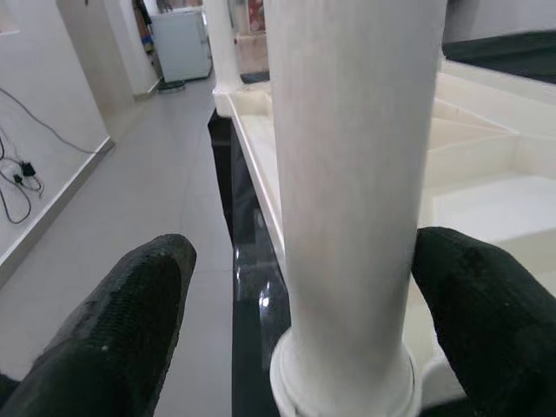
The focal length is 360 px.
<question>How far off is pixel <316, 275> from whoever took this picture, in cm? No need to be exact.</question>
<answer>9 centimetres.</answer>
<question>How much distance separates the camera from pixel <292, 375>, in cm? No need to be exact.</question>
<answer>11 centimetres.</answer>
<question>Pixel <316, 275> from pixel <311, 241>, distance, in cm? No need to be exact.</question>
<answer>1 centimetre.</answer>
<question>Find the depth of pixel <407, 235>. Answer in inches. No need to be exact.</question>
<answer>3 inches.</answer>
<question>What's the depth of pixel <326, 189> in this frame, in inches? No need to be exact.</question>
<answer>3 inches.</answer>
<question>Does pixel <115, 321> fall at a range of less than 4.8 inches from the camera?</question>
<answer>Yes.</answer>
